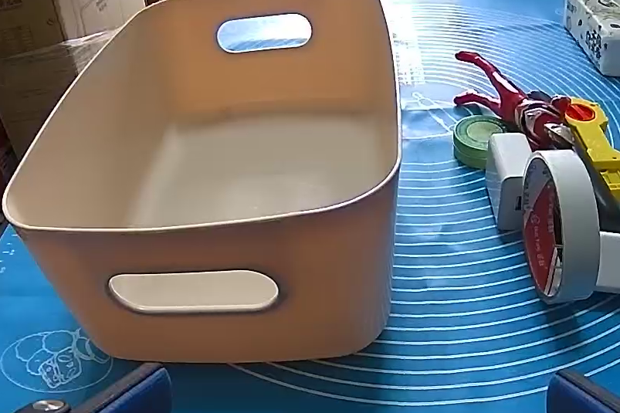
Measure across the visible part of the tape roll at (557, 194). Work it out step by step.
Physical size: about 8.0 cm
Edges: (554, 151), (566, 301)
Apparent size = sqrt((566 - 554)^2 + (301 - 151)^2) = 150 px
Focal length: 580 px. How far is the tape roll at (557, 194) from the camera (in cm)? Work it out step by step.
Depth = focal length * physical size / apparent size = 580 * 8.0 / 150 = 30.9 cm
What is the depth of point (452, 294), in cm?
33.8
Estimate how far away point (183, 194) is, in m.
0.418
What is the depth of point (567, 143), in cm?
37.0
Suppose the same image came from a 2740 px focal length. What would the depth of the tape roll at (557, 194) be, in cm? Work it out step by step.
Depth = focal length * physical size / apparent size = 2740 * 8.0 / 150 = 146.1 cm
